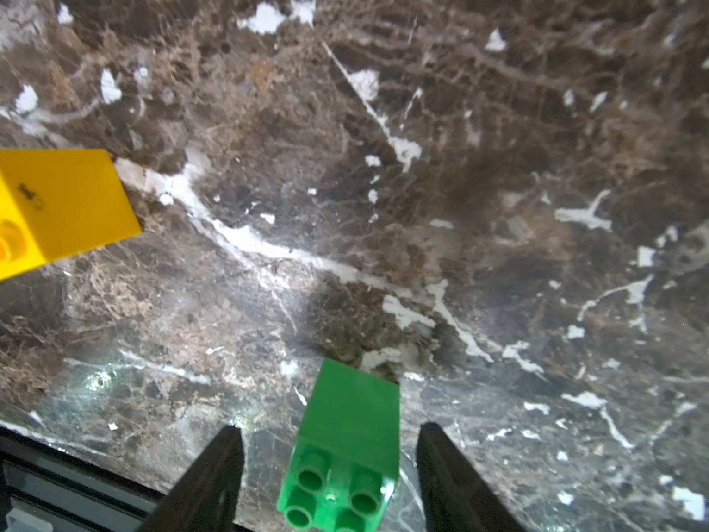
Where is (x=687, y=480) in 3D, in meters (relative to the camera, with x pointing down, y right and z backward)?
(0.071, 0.118, -0.121)

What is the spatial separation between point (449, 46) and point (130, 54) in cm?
10.5

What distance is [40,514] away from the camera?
0.190m

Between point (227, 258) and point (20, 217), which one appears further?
point (227, 258)

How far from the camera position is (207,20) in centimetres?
9.5

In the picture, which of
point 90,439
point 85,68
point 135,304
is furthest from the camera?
point 90,439

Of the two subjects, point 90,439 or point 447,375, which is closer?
point 447,375

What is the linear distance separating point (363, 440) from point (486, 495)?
0.038 m

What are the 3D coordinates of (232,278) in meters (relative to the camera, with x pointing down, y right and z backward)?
(0.004, -0.049, -0.121)

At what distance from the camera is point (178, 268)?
123mm

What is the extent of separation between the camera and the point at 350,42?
9.2cm

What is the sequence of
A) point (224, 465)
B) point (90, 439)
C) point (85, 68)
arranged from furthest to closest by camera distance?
1. point (90, 439)
2. point (85, 68)
3. point (224, 465)

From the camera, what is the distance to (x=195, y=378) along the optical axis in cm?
13.9

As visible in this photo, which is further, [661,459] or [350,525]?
[661,459]

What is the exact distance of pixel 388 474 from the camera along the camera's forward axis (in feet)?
0.296

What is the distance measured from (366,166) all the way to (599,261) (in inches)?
3.04

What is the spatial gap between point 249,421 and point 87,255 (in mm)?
100

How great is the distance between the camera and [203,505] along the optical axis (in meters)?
0.066

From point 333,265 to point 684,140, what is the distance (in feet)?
0.341

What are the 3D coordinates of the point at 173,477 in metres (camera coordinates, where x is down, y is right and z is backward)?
(0.107, -0.099, -0.163)

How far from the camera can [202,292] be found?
12.5cm

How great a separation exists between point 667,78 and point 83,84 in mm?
182

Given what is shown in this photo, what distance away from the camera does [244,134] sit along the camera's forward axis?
0.104m
